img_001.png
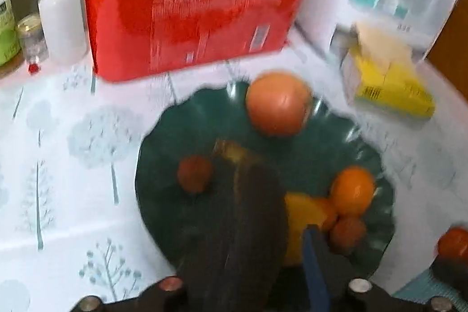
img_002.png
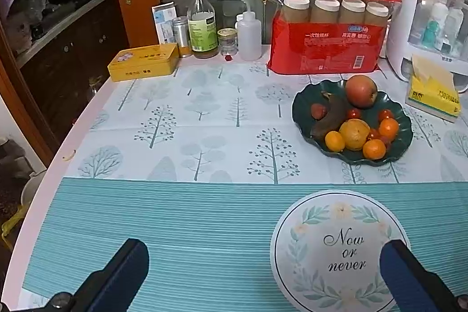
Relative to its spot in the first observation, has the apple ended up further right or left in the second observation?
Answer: right
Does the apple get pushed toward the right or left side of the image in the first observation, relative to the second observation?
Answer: left
